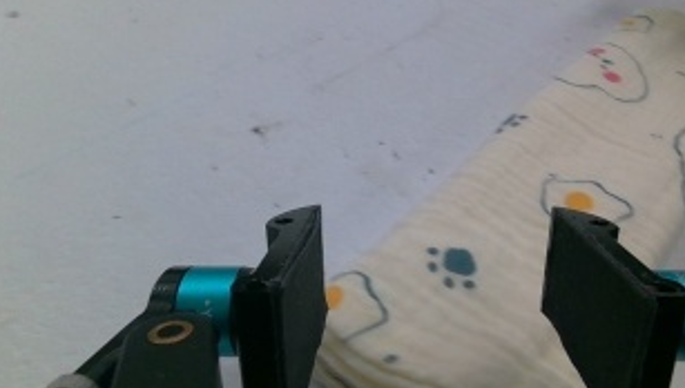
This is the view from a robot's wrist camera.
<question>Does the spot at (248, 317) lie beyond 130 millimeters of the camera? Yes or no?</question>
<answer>no</answer>
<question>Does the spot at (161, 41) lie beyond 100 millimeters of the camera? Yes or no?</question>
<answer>yes</answer>
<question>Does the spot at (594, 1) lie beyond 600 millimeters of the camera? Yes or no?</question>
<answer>no</answer>
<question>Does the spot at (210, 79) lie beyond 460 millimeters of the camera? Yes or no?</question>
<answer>no</answer>
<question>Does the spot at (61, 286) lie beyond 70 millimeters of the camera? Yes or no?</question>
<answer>yes</answer>
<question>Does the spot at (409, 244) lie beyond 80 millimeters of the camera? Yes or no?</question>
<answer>yes</answer>
